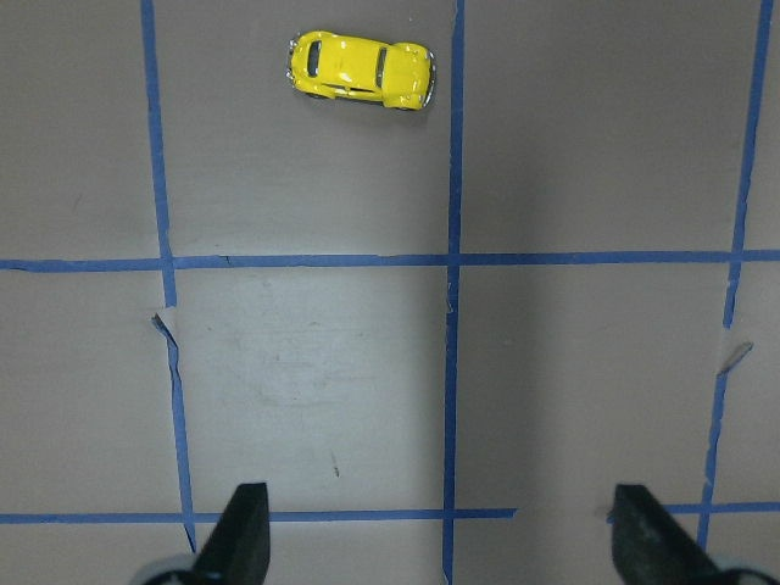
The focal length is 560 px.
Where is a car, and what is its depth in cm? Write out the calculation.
Position in the image: (332, 66)
Edge pixels: (288, 60), (434, 79)
Span in pixels = √((434 - 288)² + (79 - 60)²) = 147 px
Physical span ≈ 11.2 cm
Depth = focal length · physical span / span in pixels = 560 · 11.2 / 147 = 42.7 cm
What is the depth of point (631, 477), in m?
0.516
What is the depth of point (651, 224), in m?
0.469
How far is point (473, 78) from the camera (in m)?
0.444
